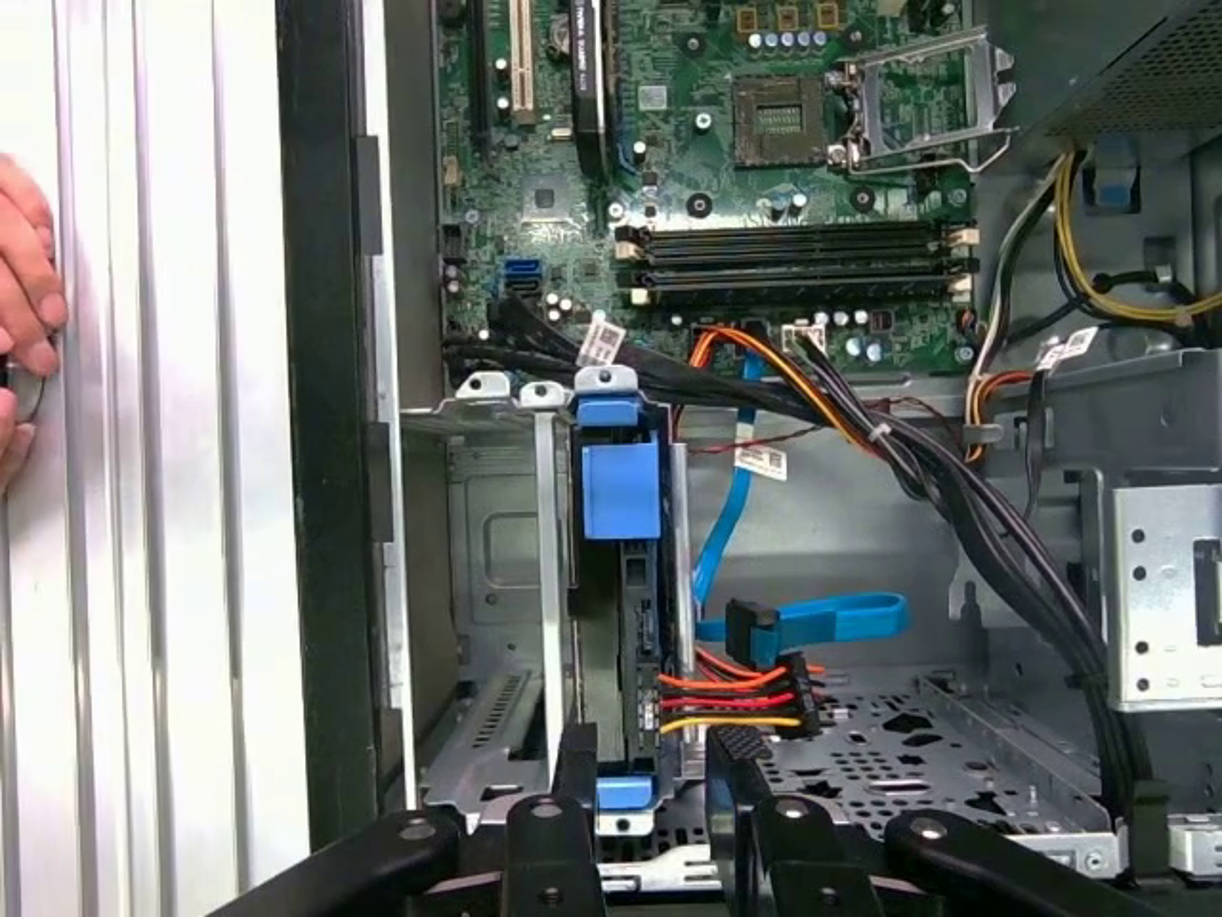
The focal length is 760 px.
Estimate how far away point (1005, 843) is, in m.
0.10
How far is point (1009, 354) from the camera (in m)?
0.35
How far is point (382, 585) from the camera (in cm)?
20.2
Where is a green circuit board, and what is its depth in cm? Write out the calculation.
Pixel: (520, 195)
Endpoints: (443, 187), (970, 187)
Apparent span = 970 − 443 = 527 px
Actual span ≈ 24.4 cm
Depth = focal length × actual span ÷ apparent span = 760 × 24.4 ÷ 527 = 35.2 cm
